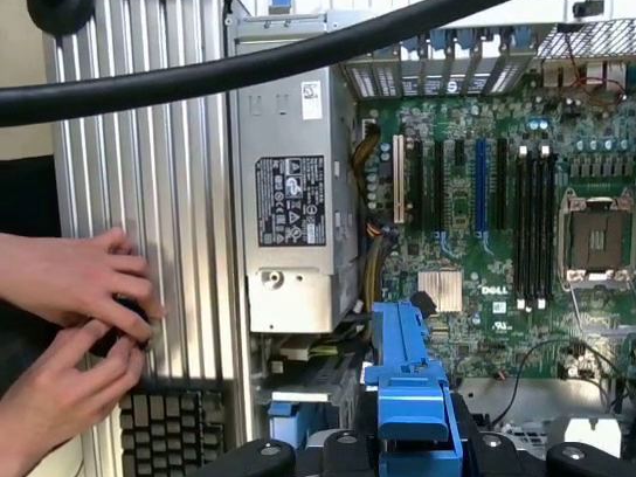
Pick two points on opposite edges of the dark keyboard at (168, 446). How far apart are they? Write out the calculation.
Real size ≈ 11.6 cm
Edges: (124, 449), (223, 443)
Size in the image = √((223 - 124)² + (449 - 443)²) = 99 px
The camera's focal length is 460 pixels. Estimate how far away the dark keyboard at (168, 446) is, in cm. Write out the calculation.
Distance = focal length × real size / size in the image = 460 × 11.6 / 99 = 53.9 cm
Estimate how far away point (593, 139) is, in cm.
44.8
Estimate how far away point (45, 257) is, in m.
0.45
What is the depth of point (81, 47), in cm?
49.9
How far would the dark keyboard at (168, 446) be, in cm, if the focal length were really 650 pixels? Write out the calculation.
Distance = focal length × real size / size in the image = 650 × 11.6 / 99 = 76.2 cm
